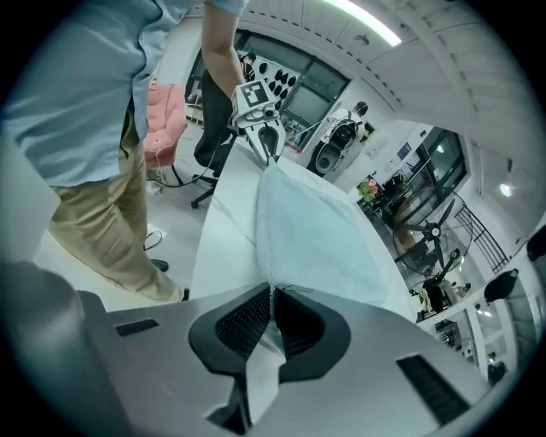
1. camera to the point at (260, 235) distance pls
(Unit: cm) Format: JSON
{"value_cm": 16.7}
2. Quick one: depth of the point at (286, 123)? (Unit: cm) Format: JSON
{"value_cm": 264.6}
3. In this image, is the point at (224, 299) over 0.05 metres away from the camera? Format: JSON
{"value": true}
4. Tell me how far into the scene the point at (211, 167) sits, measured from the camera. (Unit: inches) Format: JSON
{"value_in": 33.4}
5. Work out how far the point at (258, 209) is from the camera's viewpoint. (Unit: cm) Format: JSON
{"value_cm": 20.5}
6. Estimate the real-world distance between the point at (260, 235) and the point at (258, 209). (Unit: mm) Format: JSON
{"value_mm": 53}
